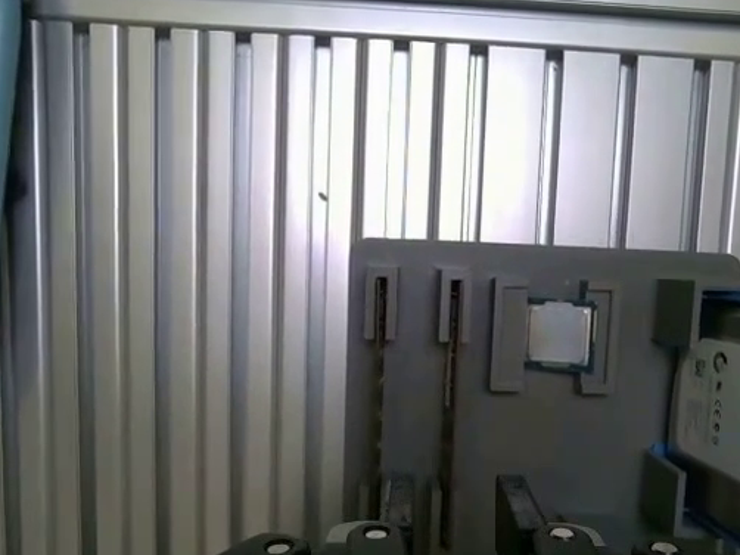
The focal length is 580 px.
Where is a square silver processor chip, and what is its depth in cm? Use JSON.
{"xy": [557, 325], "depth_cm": 29.5}
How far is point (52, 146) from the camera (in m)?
0.292
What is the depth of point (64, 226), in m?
0.296
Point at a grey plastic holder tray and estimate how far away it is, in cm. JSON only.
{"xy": [575, 433], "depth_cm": 30.9}
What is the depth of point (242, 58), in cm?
29.3
